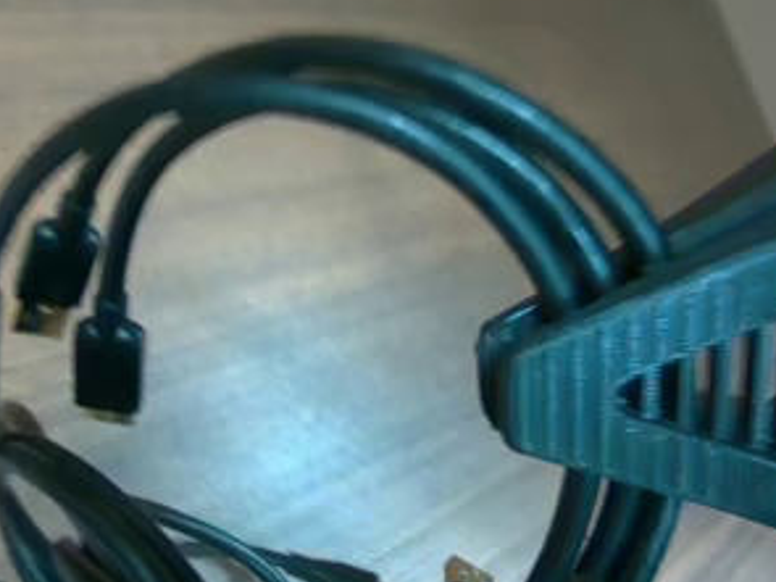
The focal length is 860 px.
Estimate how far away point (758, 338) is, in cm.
11.0
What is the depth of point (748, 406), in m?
0.113
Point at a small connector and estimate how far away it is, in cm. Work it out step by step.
Location: (64, 243)
Opposite edges: (21, 267), (84, 286)
Size in pixels = √((84 - 21)² + (286 - 267)²) = 66 px
Real size ≈ 1.3 cm
Distance from the camera = focal length · real size / size in pixels = 860 · 1.3 / 66 = 16.9 cm
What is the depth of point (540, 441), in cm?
11.7
